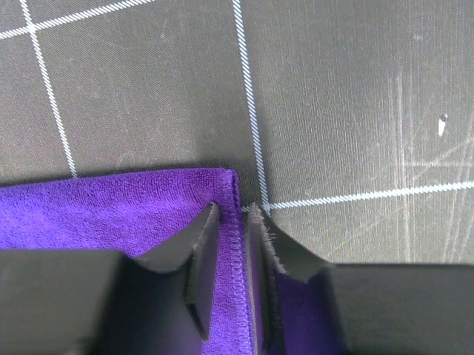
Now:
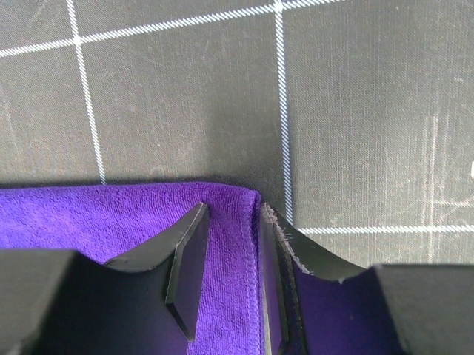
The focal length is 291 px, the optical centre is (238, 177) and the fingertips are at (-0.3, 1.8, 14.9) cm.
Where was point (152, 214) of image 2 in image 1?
[128, 204]
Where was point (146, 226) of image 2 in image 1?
[124, 216]
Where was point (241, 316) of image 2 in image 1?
[227, 299]
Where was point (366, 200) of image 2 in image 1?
[338, 169]
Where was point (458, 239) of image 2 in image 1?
[432, 200]
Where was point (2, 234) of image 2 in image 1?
out of view
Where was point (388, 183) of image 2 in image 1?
[358, 149]
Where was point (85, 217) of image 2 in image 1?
[59, 213]
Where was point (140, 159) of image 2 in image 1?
[109, 147]
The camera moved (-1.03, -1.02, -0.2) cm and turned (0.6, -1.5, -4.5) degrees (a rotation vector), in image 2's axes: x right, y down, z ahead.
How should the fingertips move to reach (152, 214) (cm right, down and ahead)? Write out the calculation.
In image 1: (128, 204)
Lens distortion: small, but the parallax is too slight for a reliable depth
Depth by eye ≈ 15.6 cm
Right of the camera = (x - centre x) × depth / focal length = (152 - 238) × 15.6 / 291 = -4.6 cm
Down from the camera = (y - centre y) × depth / focal length = (214 - 177) × 15.6 / 291 = 2.0 cm
From the fingertips = (right, down, depth) - fingertips = (-4.6, 2.0, 15.6) - (-0.3, 1.8, 14.9) = (-4.3, 0.2, 0.7) cm
Between the fingers? maybe
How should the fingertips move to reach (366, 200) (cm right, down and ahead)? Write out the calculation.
In image 1: (338, 169)
Lens distortion: small
Corrected for the turn = (338, 169) rotated by (-0.6, 1.5, 4.5) degrees = (347, 180)
Disparity in y = 180 - 200 = -20 px
Pixels from centre = 180 - 177 = 3 px
Depth = (focal length × move down - pixels from centre × move ahead) / disparity = (291 × (-1.02) - 3 × (-0.2)) / (-20) = (-296.82 - (-0.6)) / (-20) = -296.22 / (-20) = 14.8 cm
Right of the camera = (x - centre x) × depth / focal length = (366 - 238) × 14.8 / 291 = 6.5 cm
Down from the camera = (y - centre y) × depth / focal length = (200 - 177) × 14.8 / 291 = 1.2 cm
From the fingertips = (right, down, depth) - fingertips = (6.5, 1.2, 14.8) - (-0.3, 1.8, 14.9) = (6.8, -0.6, -0.1) cm
Between the fingers? no
